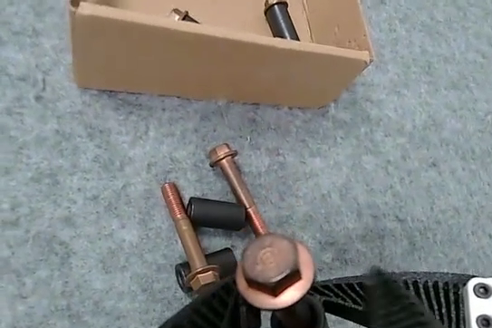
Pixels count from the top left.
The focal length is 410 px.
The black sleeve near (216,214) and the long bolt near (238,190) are 0.026 m apart.
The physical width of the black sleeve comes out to 0.018 m.
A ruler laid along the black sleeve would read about 0.036 m.
